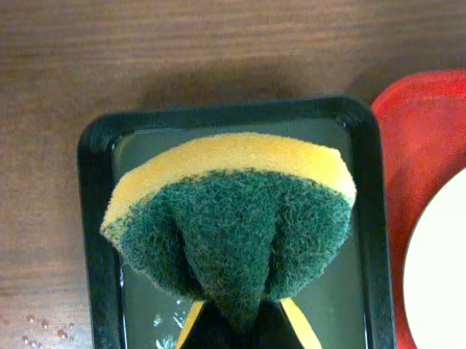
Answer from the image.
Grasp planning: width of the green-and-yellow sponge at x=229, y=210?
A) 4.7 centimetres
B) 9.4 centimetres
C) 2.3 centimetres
A)
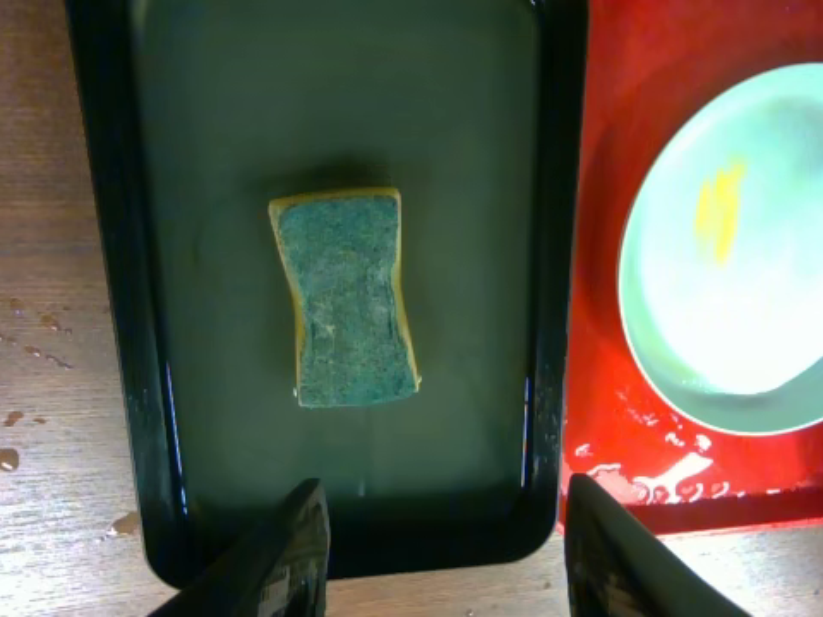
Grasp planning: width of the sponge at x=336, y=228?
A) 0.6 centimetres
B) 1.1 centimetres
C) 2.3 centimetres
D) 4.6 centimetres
D)
